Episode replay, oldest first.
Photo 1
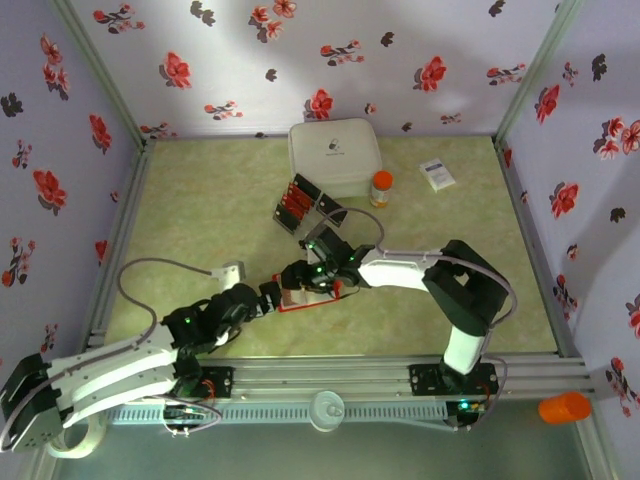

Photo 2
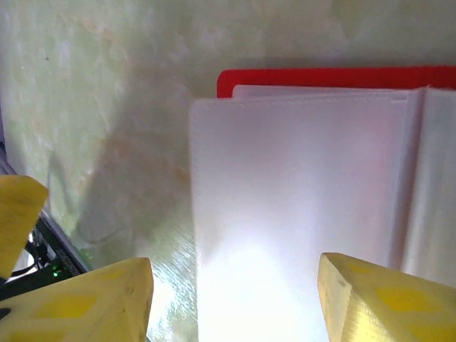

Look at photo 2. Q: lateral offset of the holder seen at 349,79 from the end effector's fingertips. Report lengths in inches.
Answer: 1.4 inches right
